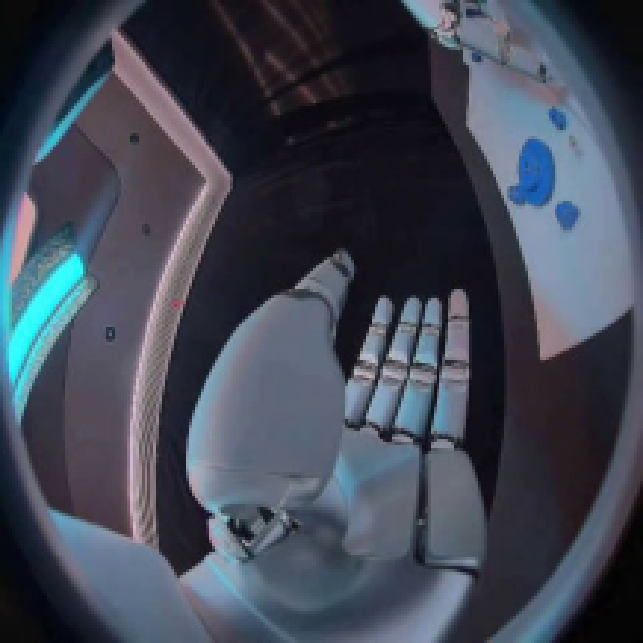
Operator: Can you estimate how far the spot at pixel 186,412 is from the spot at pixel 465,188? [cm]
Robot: 172.0
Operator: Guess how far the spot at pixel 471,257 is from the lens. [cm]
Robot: 50.9
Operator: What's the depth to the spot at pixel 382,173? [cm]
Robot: 76.6
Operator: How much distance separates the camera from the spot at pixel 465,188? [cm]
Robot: 58.3
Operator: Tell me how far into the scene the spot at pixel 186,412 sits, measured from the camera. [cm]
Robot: 81.8
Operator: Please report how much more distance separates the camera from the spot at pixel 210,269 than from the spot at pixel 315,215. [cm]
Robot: 24.3
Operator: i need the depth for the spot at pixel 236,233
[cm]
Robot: 107.2
